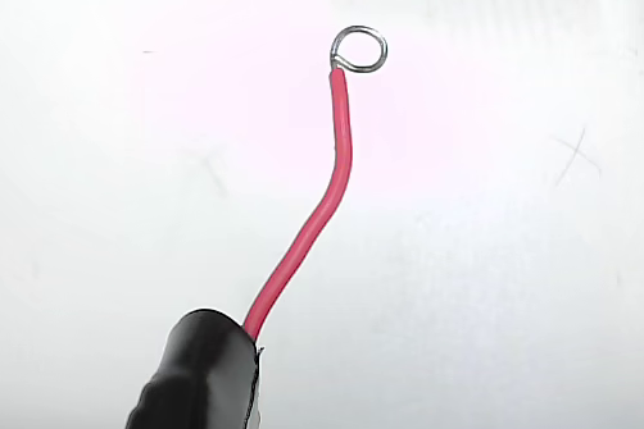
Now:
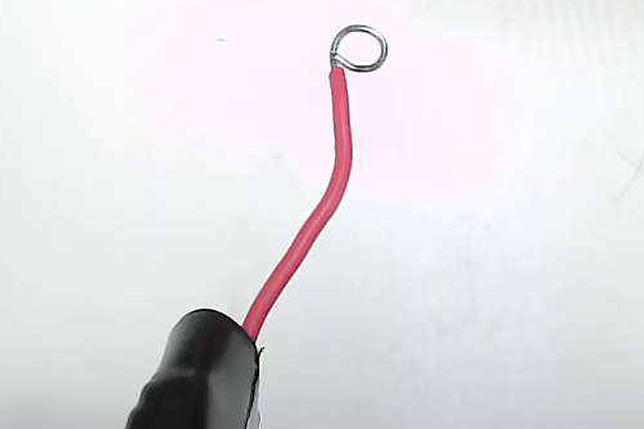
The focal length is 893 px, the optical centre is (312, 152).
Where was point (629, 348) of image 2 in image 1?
[576, 336]
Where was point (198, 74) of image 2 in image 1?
[129, 90]
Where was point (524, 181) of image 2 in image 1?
[458, 173]
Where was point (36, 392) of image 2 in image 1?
out of view
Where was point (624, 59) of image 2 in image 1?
[558, 42]
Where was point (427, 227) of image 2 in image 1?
[361, 226]
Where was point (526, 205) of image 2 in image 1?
[461, 198]
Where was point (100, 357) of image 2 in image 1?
[50, 375]
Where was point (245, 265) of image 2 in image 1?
[183, 276]
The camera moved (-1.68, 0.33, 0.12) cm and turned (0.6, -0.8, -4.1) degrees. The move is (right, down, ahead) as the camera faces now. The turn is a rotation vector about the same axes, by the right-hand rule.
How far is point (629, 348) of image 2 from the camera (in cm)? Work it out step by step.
In image 1: (576, 336)
Lens distortion: too large to triangulate
Estimated depth: about 22.9 cm
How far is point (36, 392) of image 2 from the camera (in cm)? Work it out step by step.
In image 1: out of view, so can't triangulate
Estimated depth: about 22.3 cm
